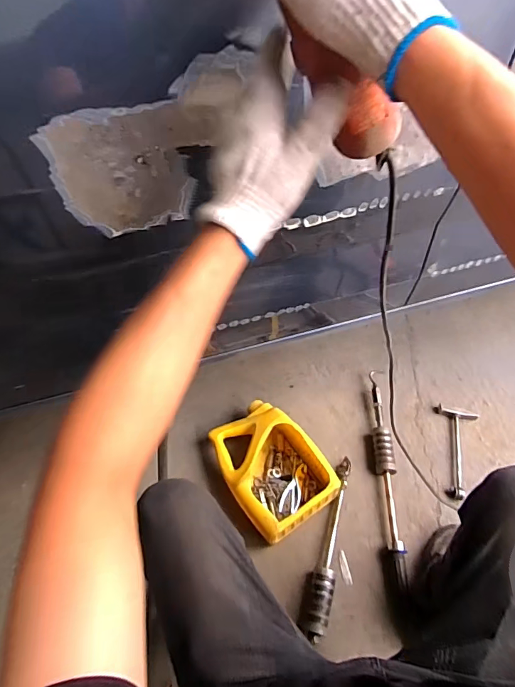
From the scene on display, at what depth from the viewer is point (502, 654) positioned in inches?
18.48

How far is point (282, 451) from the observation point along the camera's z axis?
1.046 metres

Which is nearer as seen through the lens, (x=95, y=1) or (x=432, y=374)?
(x=95, y=1)

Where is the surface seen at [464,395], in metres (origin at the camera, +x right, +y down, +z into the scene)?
(0.565, 0.141, 1.143)

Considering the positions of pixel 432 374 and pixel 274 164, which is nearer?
pixel 274 164

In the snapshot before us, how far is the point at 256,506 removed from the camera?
2.892 ft

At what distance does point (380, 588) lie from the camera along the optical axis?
886 mm

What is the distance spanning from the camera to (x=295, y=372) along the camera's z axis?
1.190m

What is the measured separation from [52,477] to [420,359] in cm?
110.2

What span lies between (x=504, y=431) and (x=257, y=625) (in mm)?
861

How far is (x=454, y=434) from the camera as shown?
1.063 metres

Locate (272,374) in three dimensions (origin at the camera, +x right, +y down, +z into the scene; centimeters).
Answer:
(4.1, 8.7, 117.8)

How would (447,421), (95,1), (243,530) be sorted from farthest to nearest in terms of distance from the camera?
(447,421)
(243,530)
(95,1)

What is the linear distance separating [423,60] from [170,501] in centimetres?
52.5

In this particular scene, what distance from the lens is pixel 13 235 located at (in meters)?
1.116

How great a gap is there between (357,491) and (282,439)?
0.217 metres

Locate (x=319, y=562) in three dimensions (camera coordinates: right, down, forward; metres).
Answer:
(0.132, 0.470, 0.898)

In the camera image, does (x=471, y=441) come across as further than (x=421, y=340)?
No

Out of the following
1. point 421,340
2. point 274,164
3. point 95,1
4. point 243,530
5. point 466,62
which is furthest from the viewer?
point 421,340

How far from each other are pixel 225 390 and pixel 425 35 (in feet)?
3.145

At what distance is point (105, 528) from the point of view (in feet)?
0.926

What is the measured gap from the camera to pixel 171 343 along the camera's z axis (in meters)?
0.315

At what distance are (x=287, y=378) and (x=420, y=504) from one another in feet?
1.479
